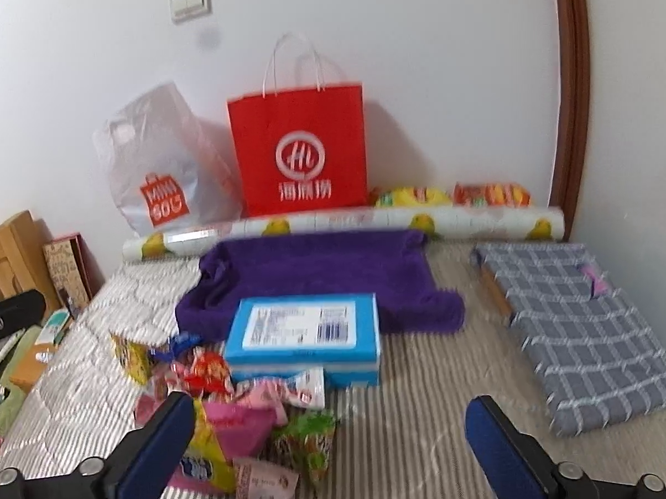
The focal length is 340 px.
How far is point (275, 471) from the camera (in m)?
0.244
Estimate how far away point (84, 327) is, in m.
0.476
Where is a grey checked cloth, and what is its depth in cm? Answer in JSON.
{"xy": [604, 369], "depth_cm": 30.3}
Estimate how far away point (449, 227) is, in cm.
56.2
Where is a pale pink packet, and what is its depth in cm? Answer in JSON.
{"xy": [266, 484], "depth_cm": 23.7}
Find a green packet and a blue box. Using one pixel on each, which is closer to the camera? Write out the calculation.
Green packet: pixel (302, 445), depth ≈ 25.6 cm
Blue box: pixel (278, 335), depth ≈ 34.6 cm
Depths: 25.6 < 34.6
Answer: green packet
